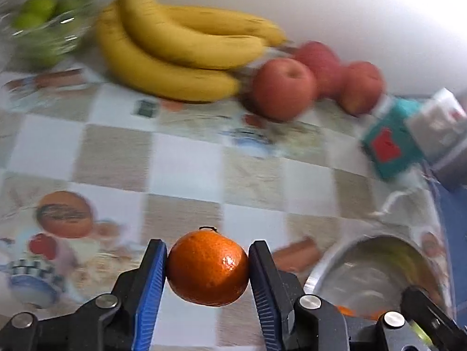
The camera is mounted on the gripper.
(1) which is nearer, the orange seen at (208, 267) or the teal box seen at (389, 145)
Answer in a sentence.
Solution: Of the orange seen at (208, 267) and the teal box seen at (389, 145), the shallower in depth is the orange.
